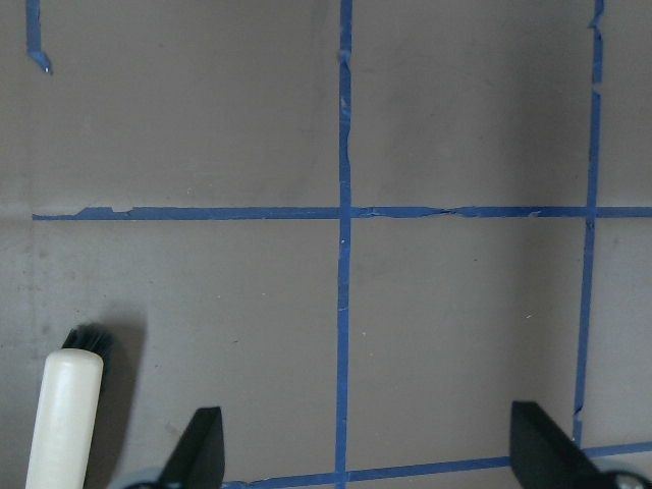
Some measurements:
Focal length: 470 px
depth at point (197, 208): 388 millimeters.
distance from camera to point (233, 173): 390 millimeters.
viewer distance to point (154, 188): 381 millimeters.
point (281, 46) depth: 386 millimeters.
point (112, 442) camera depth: 394 millimeters.
